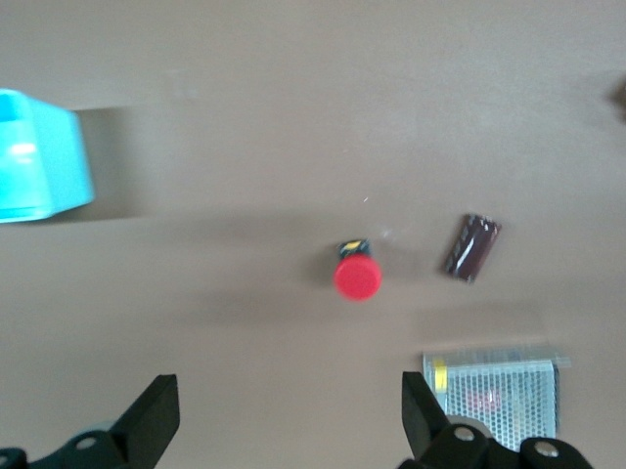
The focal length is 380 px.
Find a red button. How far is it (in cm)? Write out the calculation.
Pixel: (357, 274)
Opposite edges: (337, 267), (379, 288)
Span in the image = sqrt((379 - 337)^2 + (288 - 267)^2) = 47 px
Real span ≈ 3.8 cm
Distance = focal length * real span / span in the image = 380 * 3.8 / 47 = 30.7 cm
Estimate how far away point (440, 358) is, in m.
0.385
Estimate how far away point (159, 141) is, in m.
0.376
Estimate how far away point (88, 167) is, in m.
0.387
